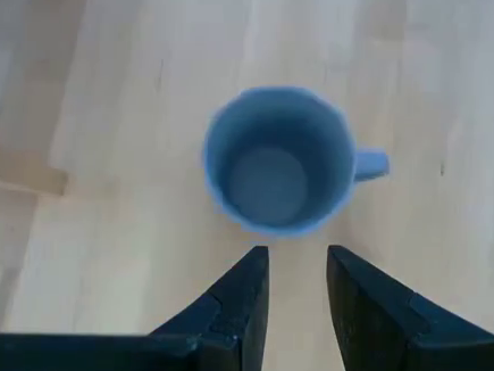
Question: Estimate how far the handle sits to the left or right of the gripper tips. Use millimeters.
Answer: 61 millimetres right

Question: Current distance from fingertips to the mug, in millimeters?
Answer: approx. 204 millimetres

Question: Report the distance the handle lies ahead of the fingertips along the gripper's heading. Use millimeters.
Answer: approx. 132 millimetres

